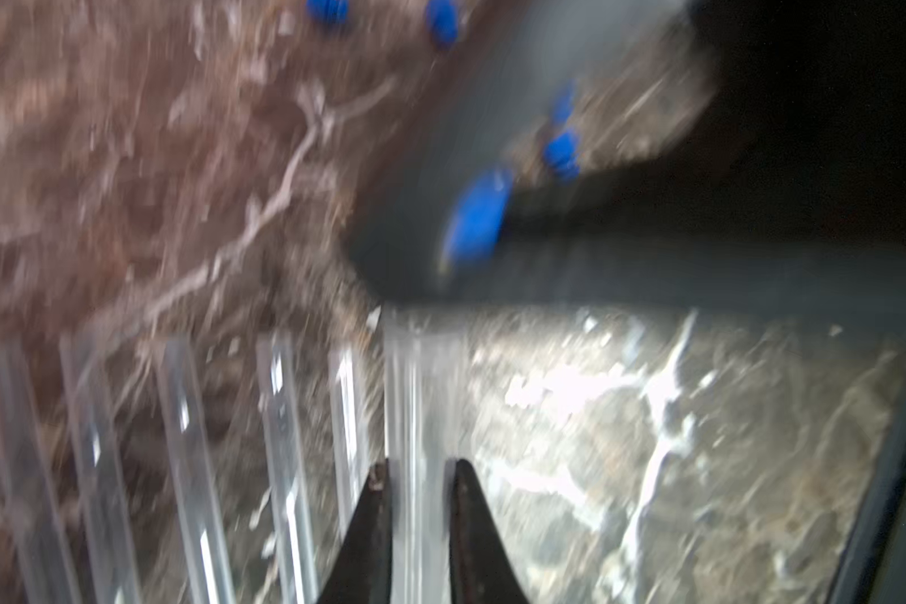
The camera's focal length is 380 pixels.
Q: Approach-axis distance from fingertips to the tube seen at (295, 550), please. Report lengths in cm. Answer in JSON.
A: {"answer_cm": 4.0}
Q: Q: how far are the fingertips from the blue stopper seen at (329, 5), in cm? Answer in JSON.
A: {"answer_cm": 22.5}
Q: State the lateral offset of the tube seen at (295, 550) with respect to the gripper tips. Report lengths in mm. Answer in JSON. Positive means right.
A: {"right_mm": -55}
